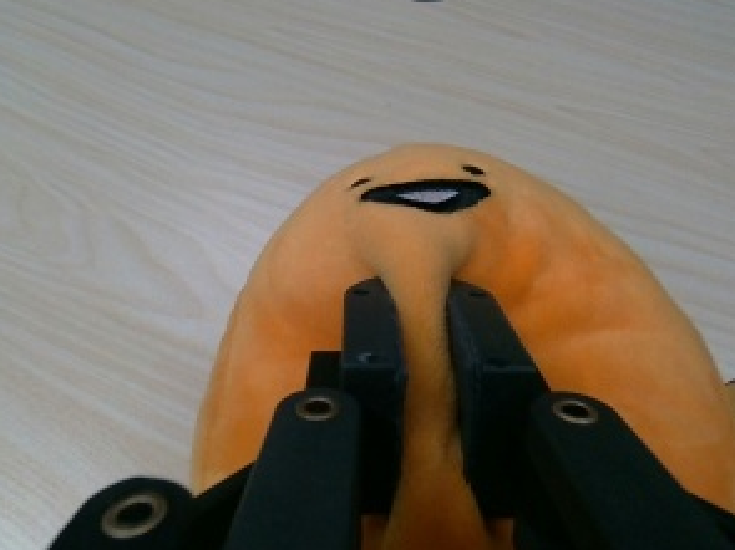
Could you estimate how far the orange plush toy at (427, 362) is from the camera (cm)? 9.2
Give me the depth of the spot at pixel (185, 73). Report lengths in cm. 30.7
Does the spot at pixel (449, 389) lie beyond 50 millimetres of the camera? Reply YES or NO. YES
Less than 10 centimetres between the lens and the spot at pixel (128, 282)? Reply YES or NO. NO
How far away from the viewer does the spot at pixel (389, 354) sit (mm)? 78
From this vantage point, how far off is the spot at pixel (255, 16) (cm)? 34.1
